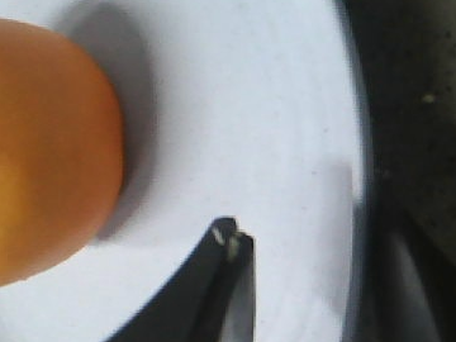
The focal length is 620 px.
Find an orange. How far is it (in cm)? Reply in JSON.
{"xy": [10, 161], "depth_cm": 14.2}
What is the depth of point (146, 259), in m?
0.179
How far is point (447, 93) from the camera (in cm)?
13.6
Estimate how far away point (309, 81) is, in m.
0.142
